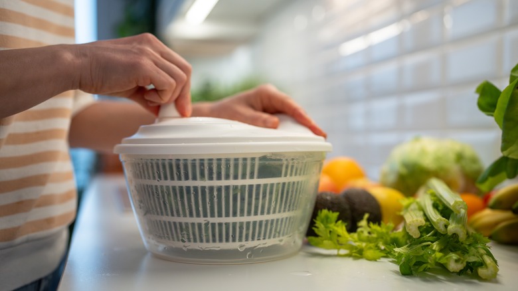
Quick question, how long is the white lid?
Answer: About 264 millimetres.
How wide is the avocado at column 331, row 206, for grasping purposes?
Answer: Probably around 72 millimetres.
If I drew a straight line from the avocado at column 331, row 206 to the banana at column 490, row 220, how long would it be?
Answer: Around 236 millimetres.
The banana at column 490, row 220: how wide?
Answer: 38 millimetres
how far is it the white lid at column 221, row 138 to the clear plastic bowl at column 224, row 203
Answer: About 81 millimetres.
